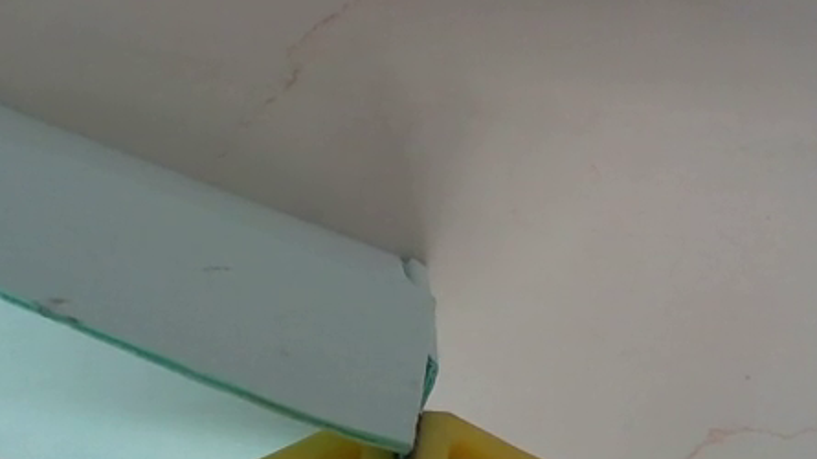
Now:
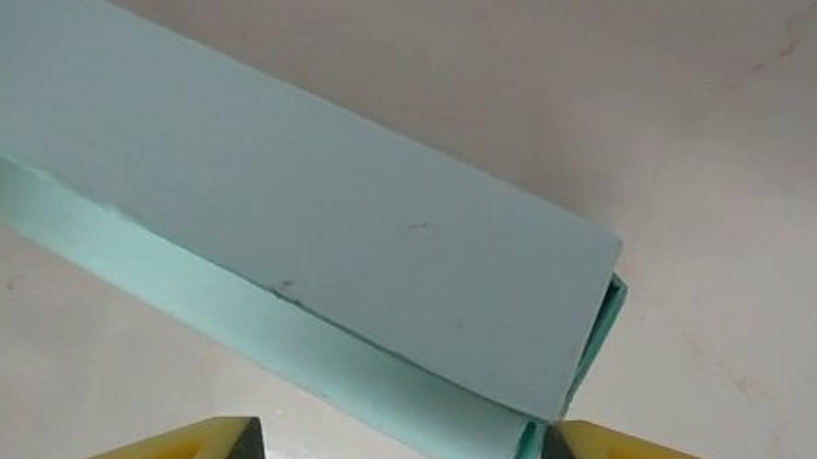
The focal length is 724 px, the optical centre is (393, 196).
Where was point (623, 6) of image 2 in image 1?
[133, 59]
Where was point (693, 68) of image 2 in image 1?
[209, 111]
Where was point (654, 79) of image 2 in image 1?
[176, 128]
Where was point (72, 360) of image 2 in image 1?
out of view
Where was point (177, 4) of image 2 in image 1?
out of view
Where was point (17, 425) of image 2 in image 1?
out of view
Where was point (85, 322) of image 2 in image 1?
out of view
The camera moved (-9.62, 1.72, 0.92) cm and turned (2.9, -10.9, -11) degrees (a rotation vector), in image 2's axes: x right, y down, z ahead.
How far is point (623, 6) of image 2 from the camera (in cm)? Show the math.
Same point in image 1: (133, 59)
Lens distortion: small
With the camera's turn undone = (133, 59) rotated by (-2.9, 10.9, 11) degrees = (306, 70)
Shift in x = 306 - 623 = -317 px
Pixels from centre = 306 - 393 = -87 px
Depth = (focal length * move right - pixels from centre * move ahead) / shift = (724 * (-9.62) - (-87) * 0.92) / (-317) = (-6964.88 - (-80.04)) / (-317) = -6884.84 / (-317) = 21.7 cm
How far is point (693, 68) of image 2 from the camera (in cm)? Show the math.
Same point in image 1: (209, 111)
Lens distortion: small
With the camera's turn undone = (209, 111) rotated by (-2.9, 10.9, 11) degrees = (366, 130)
Shift in x = 366 - 693 = -327 px
Pixels from centre = 366 - 393 = -27 px
Depth = (focal length * move right - pixels from centre * move ahead) / shift = (724 * (-9.62) - (-27) * 0.92) / (-327) = (-6964.88 - (-24.84)) / (-327) = -6940.04 / (-327) = 21.2 cm
